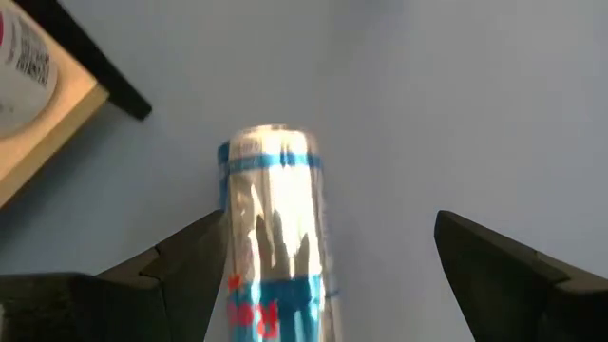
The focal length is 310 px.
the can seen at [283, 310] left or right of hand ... left
